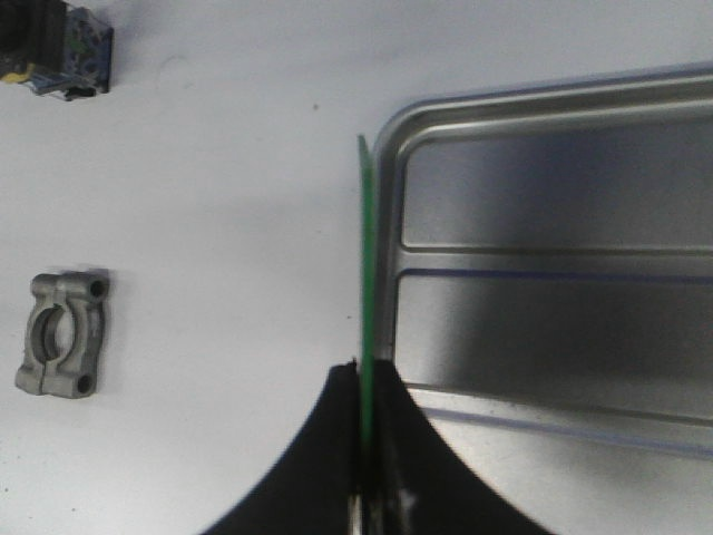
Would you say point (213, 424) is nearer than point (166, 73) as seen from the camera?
Yes

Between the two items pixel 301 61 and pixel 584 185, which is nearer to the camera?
pixel 584 185

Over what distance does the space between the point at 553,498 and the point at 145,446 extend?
159 millimetres

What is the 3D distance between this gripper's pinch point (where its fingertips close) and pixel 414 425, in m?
0.031

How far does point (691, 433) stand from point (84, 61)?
0.884ft

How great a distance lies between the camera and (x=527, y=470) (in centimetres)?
16.2

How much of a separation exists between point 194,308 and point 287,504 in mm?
168

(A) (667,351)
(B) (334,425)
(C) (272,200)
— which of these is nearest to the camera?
(B) (334,425)

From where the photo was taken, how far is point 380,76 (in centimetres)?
20.1

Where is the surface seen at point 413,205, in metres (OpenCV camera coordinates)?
(0.021, -0.017, 0.186)

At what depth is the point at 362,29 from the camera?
0.206 m

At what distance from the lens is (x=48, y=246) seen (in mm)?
269

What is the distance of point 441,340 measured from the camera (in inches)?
6.96

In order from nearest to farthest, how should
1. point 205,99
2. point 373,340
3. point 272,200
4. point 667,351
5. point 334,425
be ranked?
1. point 334,425
2. point 667,351
3. point 373,340
4. point 272,200
5. point 205,99

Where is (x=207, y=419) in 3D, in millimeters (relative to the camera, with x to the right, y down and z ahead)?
(-57, 65, 216)

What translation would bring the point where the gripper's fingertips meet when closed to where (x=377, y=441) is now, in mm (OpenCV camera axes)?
(1, -2, -28)

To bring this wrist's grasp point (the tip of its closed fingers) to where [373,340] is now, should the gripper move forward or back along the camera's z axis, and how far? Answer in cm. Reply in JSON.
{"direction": "forward", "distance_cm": 6.8}

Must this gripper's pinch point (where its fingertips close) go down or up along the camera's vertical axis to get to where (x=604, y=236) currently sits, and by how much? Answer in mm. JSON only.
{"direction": "up", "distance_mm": 37}

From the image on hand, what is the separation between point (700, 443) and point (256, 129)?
181mm

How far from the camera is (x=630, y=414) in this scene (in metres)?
0.152

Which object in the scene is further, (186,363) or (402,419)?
(186,363)

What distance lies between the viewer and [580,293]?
0.527ft

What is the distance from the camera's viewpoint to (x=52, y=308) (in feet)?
0.817

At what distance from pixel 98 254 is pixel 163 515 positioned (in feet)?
0.381

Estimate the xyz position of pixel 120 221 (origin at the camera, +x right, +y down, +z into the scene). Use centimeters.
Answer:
(-10.5, -1.5, 24.9)

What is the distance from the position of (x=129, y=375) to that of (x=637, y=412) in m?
0.193

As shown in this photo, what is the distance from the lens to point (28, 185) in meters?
0.281
